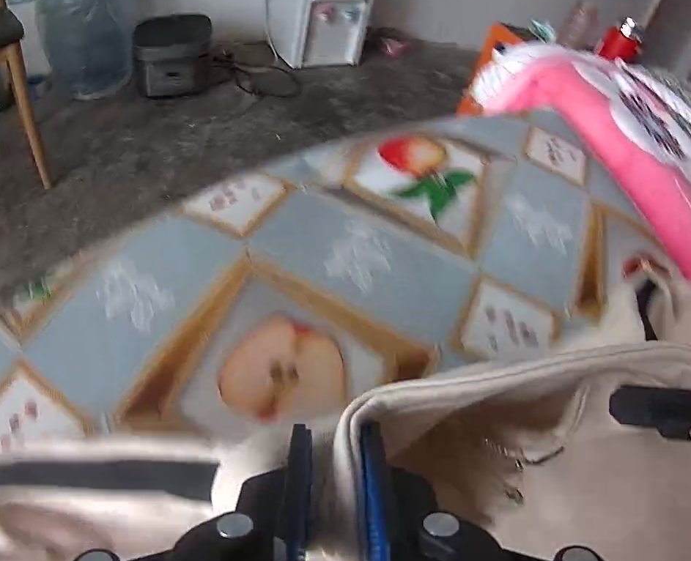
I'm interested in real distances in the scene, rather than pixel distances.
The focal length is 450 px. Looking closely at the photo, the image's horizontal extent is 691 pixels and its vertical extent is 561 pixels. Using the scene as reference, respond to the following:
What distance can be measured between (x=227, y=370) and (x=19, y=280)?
0.781 meters

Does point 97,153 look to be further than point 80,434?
Yes

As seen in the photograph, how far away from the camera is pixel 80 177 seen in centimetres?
92.1

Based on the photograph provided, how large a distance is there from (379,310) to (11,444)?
219mm

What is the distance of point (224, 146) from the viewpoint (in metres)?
1.052

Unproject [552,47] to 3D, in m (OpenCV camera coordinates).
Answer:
(0.278, -0.320, 0.505)

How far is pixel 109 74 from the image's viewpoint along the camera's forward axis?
3.718 feet

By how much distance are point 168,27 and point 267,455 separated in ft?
4.440

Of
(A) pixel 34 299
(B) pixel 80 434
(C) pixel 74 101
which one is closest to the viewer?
(B) pixel 80 434

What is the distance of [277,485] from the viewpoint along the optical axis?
3.52 inches

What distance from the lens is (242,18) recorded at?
1362 millimetres

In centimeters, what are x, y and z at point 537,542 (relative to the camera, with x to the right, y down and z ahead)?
(8.7, 11.2, 16.1)

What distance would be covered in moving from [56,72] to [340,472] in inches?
57.79

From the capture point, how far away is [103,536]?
5.35 inches

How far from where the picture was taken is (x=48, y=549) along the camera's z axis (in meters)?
0.125

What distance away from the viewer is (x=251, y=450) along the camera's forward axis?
134 millimetres

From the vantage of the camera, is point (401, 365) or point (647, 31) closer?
point (401, 365)

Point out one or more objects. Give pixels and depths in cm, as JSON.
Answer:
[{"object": "cream jacket", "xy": [585, 498], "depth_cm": 17.8}]
